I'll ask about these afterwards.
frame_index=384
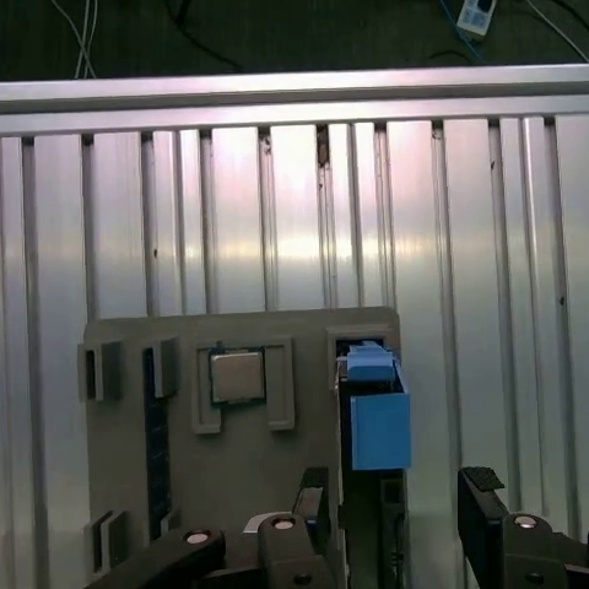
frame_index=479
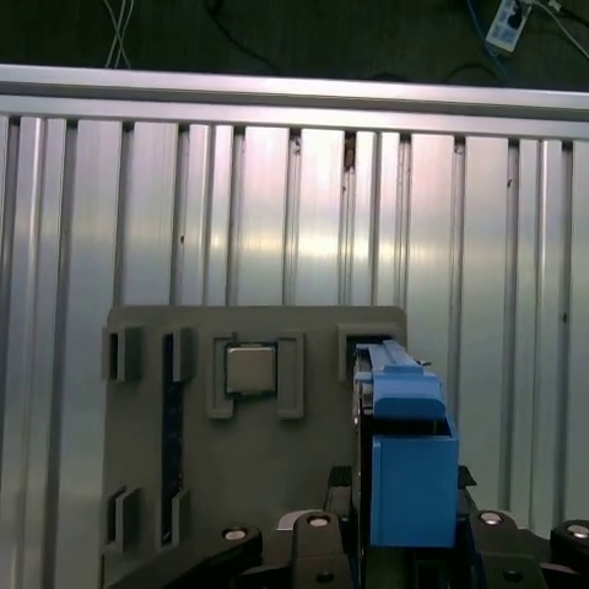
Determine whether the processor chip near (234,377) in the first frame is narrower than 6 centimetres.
yes
